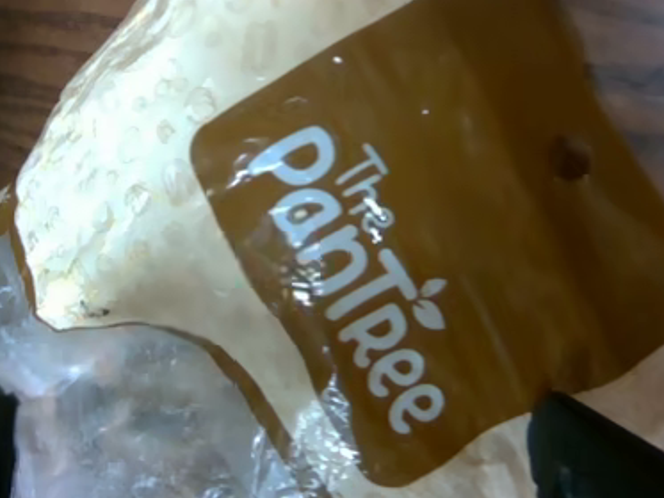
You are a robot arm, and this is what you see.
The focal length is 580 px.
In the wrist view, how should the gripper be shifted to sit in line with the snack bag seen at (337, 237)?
Slide 0.9 cm to the right and 2.6 cm up.
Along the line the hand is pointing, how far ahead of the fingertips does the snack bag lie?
Close to 1.5 cm.
